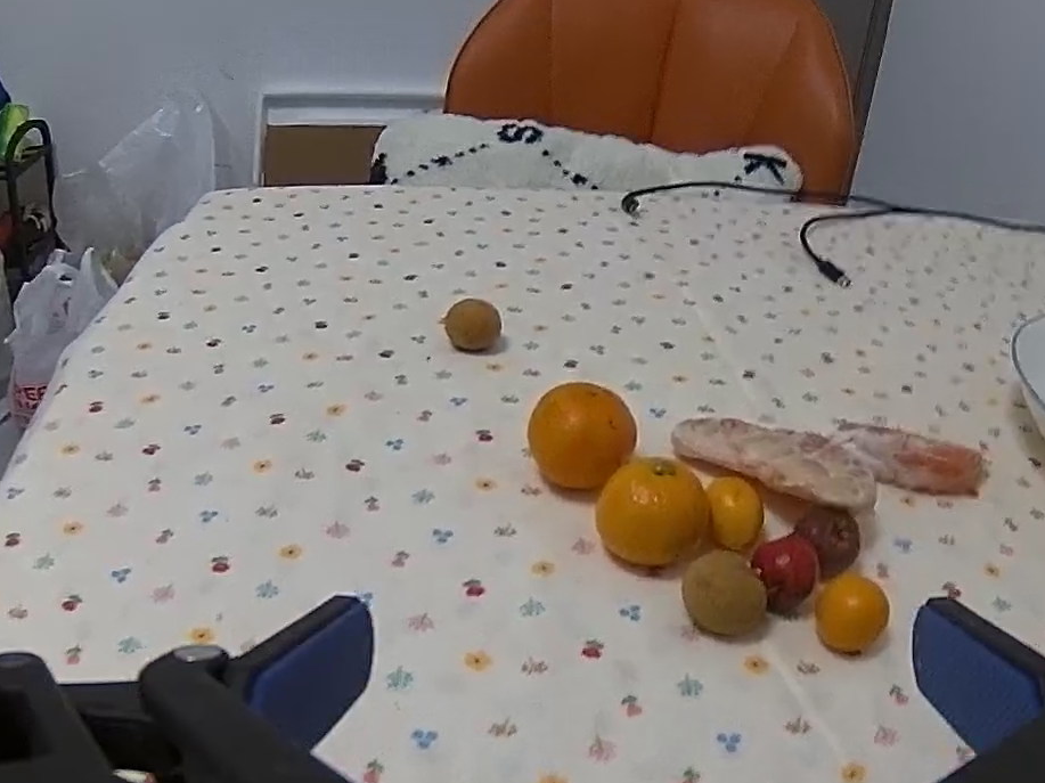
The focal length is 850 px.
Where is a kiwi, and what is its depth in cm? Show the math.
Pixel: (727, 601)
Edge pixels: (724, 551), (724, 636)
Apparent size = 636 − 551 = 85 px
Physical size ≈ 2.8 cm
Distance from the camera = focal length × physical size / apparent size = 850 × 2.8 / 85 = 28.0 cm
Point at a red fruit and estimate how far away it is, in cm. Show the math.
Pixel: (784, 565)
Edge pixels: (774, 539), (801, 602)
Apparent size = √((801 − 774)² + (602 − 539)²) = 69 px
Physical size ≈ 2.4 cm
Distance from the camera = focal length × physical size / apparent size = 850 × 2.4 / 69 = 29.6 cm
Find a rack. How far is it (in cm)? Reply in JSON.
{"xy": [18, 164], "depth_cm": 133.6}
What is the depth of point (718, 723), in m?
0.245
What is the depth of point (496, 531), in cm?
30.3
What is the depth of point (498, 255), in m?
0.504
